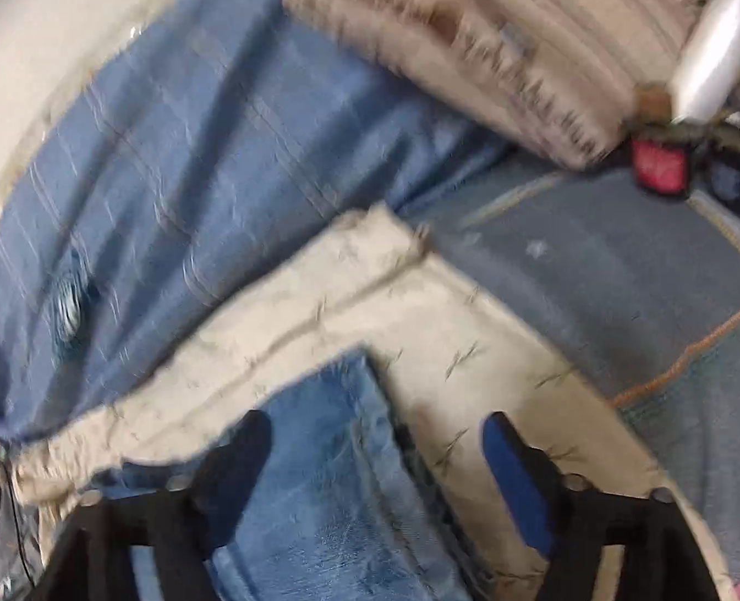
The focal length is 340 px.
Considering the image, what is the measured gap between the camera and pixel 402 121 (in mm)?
326

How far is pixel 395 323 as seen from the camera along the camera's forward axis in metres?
0.219

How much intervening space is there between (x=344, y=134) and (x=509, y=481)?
1.097 feet

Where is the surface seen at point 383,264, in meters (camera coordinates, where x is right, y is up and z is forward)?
(0.010, 0.027, 0.252)

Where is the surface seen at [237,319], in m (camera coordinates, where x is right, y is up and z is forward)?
(-0.127, -0.017, 0.308)

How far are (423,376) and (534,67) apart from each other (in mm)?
220

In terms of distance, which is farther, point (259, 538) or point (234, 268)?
point (234, 268)

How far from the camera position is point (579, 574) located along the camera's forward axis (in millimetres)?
38

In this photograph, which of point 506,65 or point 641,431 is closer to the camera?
point 641,431

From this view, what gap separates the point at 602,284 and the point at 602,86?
0.153 metres

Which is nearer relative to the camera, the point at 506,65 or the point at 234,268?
the point at 506,65

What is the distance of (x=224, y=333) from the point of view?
1.027 ft

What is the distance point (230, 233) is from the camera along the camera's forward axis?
12.69 inches

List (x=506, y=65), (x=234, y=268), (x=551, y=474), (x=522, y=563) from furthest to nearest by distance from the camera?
(x=234, y=268) → (x=506, y=65) → (x=522, y=563) → (x=551, y=474)

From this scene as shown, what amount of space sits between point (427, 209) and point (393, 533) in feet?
0.930

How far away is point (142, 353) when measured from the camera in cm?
34.7

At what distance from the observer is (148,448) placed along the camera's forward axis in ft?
0.953

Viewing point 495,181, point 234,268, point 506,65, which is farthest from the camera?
point 234,268

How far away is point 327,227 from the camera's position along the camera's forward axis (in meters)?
0.330

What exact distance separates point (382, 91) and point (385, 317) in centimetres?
25.2

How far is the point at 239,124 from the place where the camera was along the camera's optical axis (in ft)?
1.078

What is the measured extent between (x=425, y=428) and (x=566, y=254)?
0.137m

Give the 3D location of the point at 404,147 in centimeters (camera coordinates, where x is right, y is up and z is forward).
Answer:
(3.6, 16.4, 33.3)
